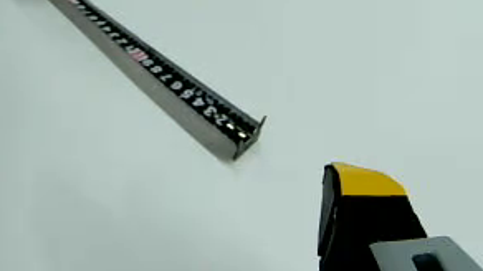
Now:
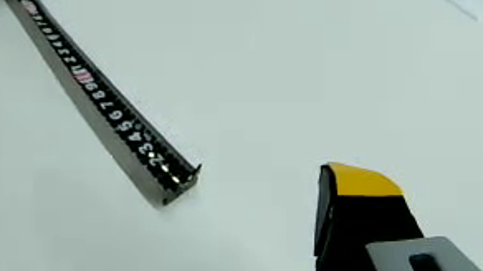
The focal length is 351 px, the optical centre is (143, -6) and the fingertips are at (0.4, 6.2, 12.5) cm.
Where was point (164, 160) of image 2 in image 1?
[229, 119]
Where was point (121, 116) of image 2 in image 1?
[181, 86]
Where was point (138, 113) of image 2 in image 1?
[196, 81]
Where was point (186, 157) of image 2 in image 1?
[250, 114]
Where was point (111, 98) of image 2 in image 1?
[169, 71]
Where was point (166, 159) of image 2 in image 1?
[230, 118]
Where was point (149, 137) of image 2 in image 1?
[212, 101]
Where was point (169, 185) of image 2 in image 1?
[238, 140]
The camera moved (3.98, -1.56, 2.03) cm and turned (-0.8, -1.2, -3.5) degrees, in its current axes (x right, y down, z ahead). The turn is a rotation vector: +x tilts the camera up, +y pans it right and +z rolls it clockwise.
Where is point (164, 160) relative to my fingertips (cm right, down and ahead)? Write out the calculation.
Same point in image 1: (229, 119)
Lens distortion: significant, but it mostly cancels in the depth
Corrected for the turn = (229, 119) rotated by (0.8, 1.2, 3.5) degrees = (229, 119)
Shift in x = 229 - 164 = 65 px
Pixels from centre = 229 - 143 = 86 px
Depth = (focal length * move right - pixels from centre * move ahead) / shift = (351 * 3.98 - 86 * 2.03) / 65 = (1396.98 - 174.58) / 65 = 1222.4 / 65 = 18.8 cm
Right of the camera: about 1.2 cm
Down from the camera: about 9.7 cm
From the fingertips = (right, down, depth) - fingertips = (1.2, 9.7, 18.8) - (0.4, 6.2, 12.5) = (0.8, 3.5, 6.3) cm
If I closed now, would that point be between the fingertips? no
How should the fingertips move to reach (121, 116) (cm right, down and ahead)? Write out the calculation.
Same point in image 1: (181, 86)
Lens distortion: small
Corrected for the turn = (181, 86) rotated by (0.8, 1.2, 3.5) degrees = (183, 83)
Shift in x = 183 - 121 = 62 px
Pixels from centre = 183 - 143 = 40 px
Depth = (focal length * move right - pixels from centre * move ahead) / shift = (351 * 3.98 - 40 * 2.03) / 62 = (1396.98 - 81.2) / 62 = 1315.78 / 62 = 21.2 cm
Right of the camera: about -1.4 cm
Down from the camera: about 7.8 cm
From the fingertips = (right, down, depth) - fingertips = (-1.4, 7.8, 21.2) - (0.4, 6.2, 12.5) = (-1.8, 1.6, 8.7) cm
If I closed now, would that point be between the fingertips? no
